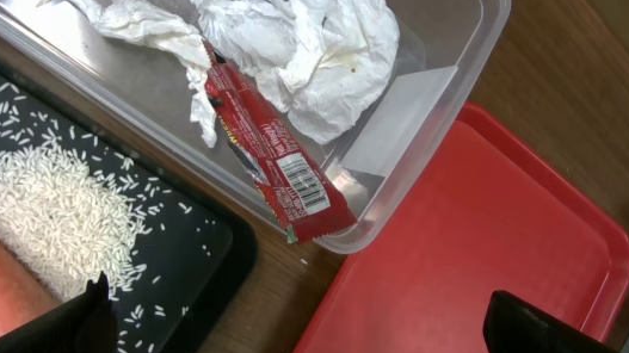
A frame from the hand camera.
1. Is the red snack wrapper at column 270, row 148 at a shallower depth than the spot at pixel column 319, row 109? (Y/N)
Y
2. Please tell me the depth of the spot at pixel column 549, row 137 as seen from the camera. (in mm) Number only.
385
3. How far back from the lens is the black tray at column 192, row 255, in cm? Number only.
27.3
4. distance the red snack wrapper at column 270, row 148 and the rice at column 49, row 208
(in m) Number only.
0.156
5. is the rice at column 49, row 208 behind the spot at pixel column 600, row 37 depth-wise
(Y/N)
N
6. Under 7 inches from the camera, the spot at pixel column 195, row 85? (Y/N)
N
